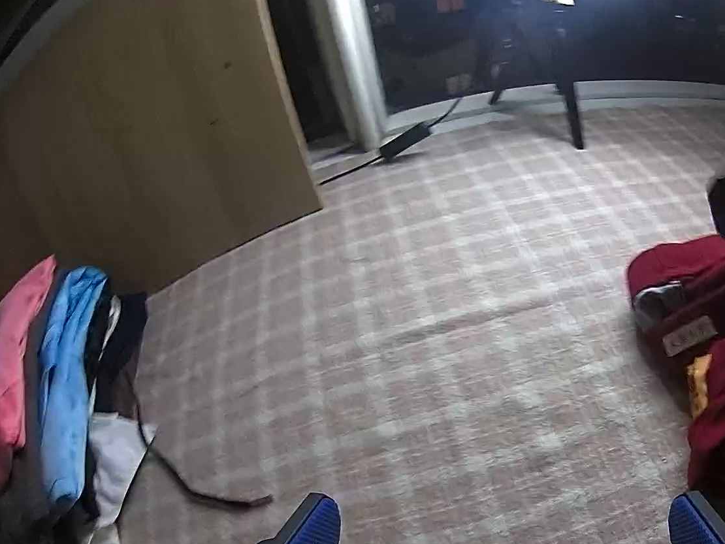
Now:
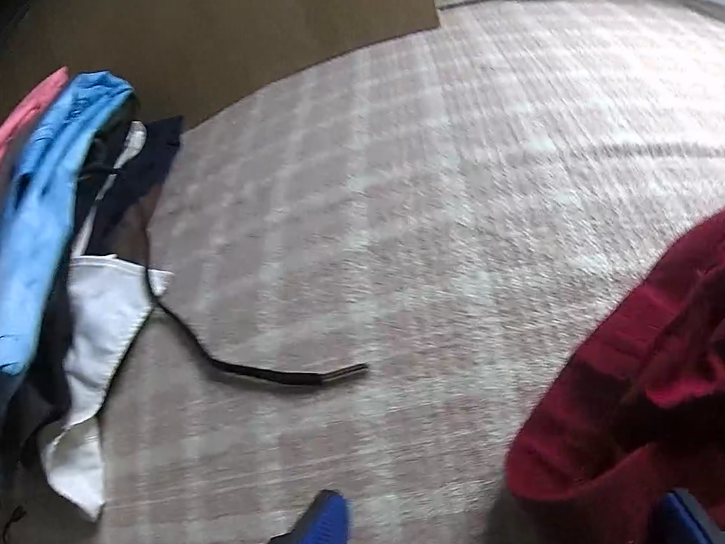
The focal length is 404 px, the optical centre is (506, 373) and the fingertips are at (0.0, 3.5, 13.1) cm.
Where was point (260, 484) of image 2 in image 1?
out of view
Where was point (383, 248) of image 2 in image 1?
[276, 424]
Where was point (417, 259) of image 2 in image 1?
[295, 432]
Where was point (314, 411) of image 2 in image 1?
[247, 521]
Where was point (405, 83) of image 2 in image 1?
[292, 278]
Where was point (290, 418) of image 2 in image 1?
[235, 525]
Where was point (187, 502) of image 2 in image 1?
out of view
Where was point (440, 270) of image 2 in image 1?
[306, 439]
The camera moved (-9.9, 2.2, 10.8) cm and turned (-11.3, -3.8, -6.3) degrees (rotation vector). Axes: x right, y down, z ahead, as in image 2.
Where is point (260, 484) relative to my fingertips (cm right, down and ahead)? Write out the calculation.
Match in image 1: out of view, so can't triangulate
Depth by eye ≈ 13.9 cm
Right of the camera ≈ -10.1 cm
Down from the camera ≈ 4.6 cm
From the fingertips = (right, down, depth) - fingertips = (-10.1, 4.6, 13.9) - (0.0, 3.5, 13.1) = (-10.1, 1.1, 0.8) cm
Between the fingers? no
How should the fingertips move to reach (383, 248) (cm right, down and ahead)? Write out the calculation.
Match in image 1: (276, 424)
Lens distortion: too large to triangulate
Depth by eye ≈ 17.0 cm
Right of the camera ≈ -5.6 cm
Down from the camera ≈ -5.6 cm
From the fingertips = (right, down, depth) - fingertips = (-5.6, -5.6, 17.0) - (0.0, 3.5, 13.1) = (-5.6, -9.1, 3.9) cm
Between the fingers? no
